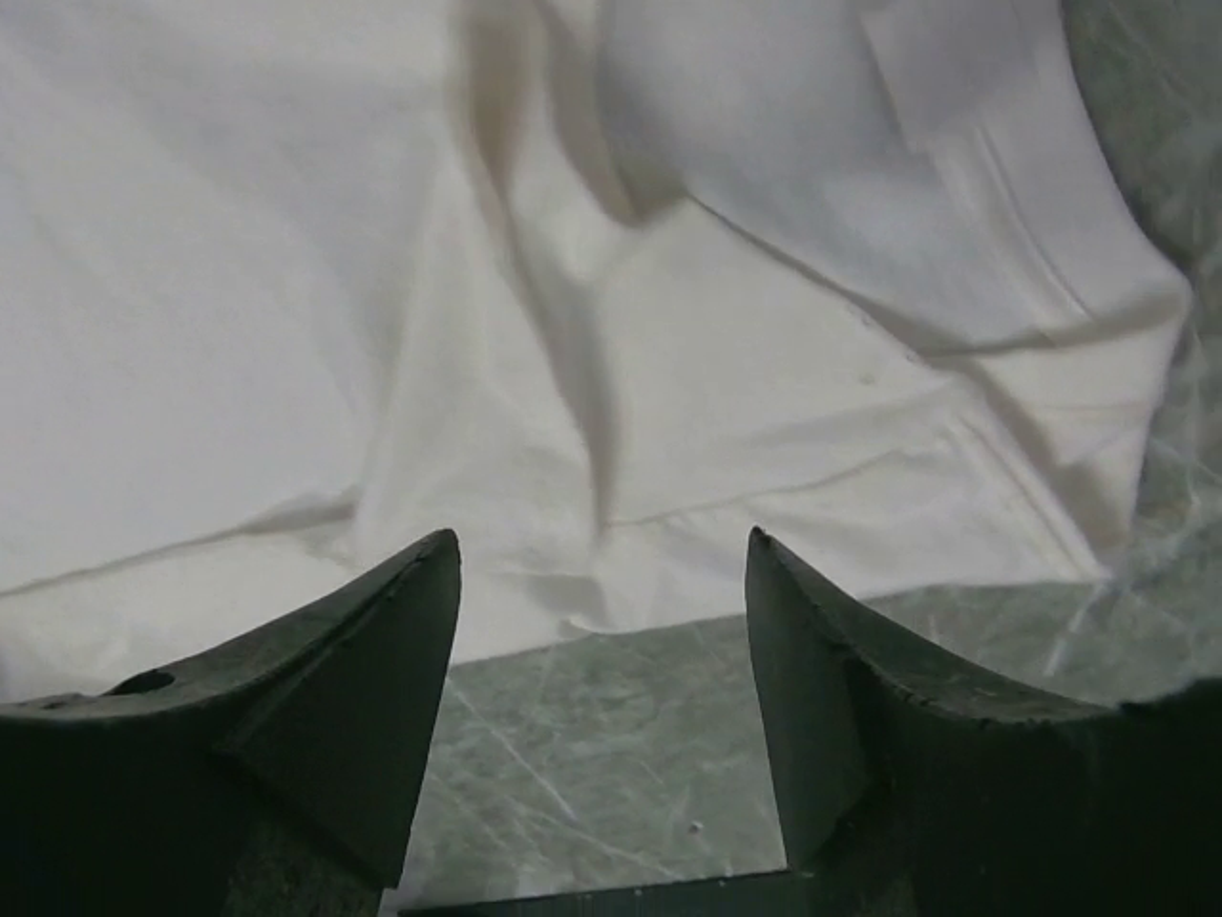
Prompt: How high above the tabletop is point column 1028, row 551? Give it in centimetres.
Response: 1.8

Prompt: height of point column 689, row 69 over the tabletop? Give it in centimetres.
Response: 0.0

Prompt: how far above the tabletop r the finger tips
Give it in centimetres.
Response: 8.7

